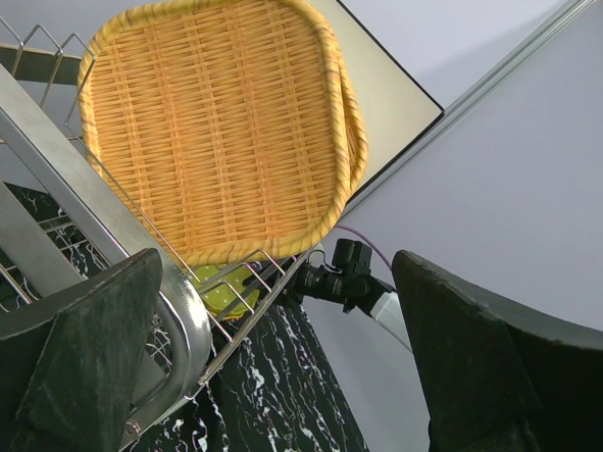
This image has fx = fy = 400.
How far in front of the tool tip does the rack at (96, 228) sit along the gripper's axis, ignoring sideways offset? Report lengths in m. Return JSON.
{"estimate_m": 0.010}
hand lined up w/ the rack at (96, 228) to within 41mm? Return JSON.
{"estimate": false}
